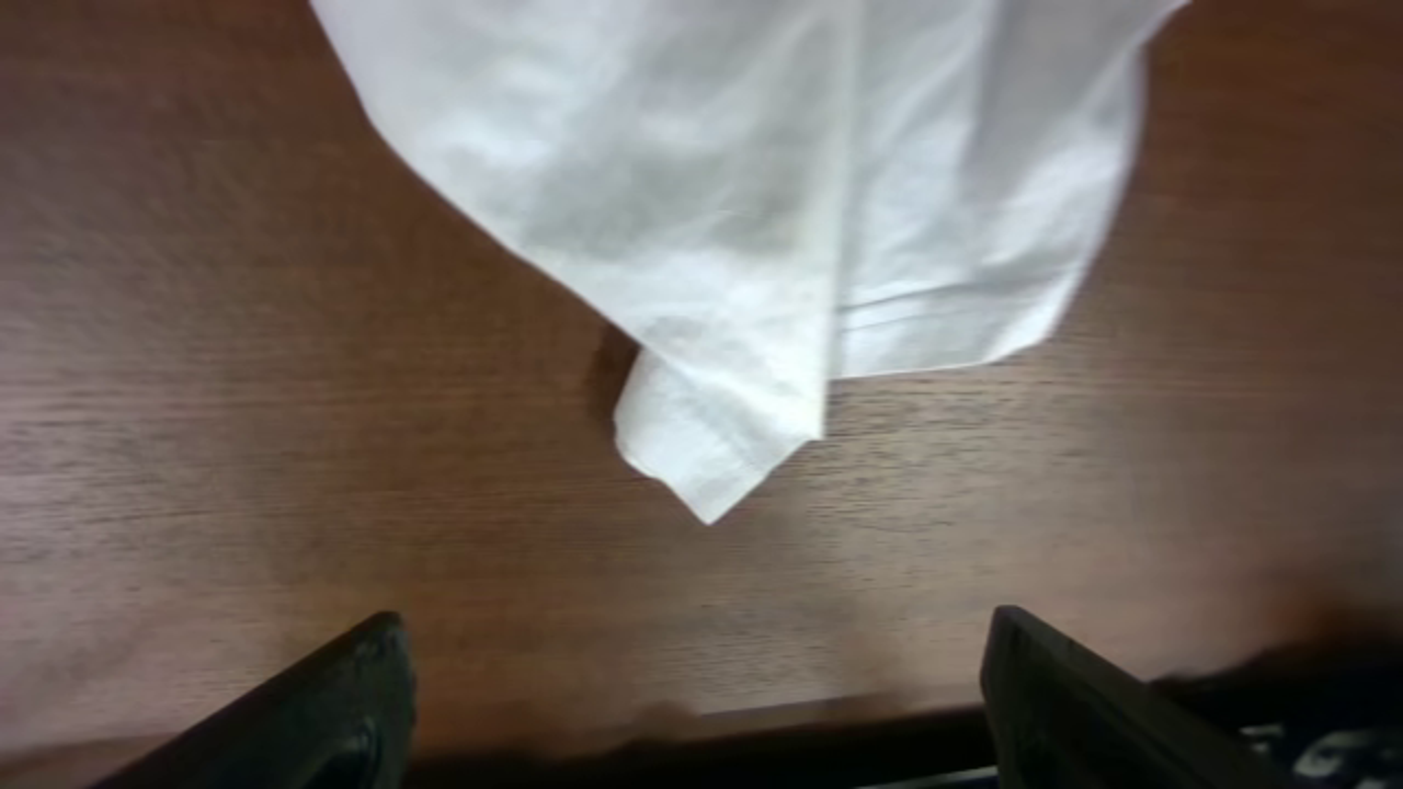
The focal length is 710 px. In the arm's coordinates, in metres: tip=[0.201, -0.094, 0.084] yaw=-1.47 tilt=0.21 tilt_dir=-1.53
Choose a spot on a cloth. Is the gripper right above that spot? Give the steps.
Cloth: at (805, 176)
Spot straight below the gripper: (621, 360)
Offset right in the picture ~ 0.045 m
Offset up in the picture ~ 0.045 m
Picture right, in the arm's axes = (cos(yaw), sin(yaw)) = (cos(-1.47), sin(-1.47)) = (0.101, -0.995)
Picture up, in the arm's axes = (-sin(yaw), cos(yaw)) = (0.995, 0.101)
Move = offset right * picture right + offset up * picture up = 0.045 * (0.101, -0.995) + 0.045 * (0.995, 0.101) = (0.049, -0.040) m
Target = tip + move = (0.201, -0.094) + (0.049, -0.040) = (0.250, -0.134) m
Length of the move = sqrt(0.049**2 + (-0.040)**2) = 0.063 m
Lined up (within 0.02 m)? 0.063 >= 0.02, so no
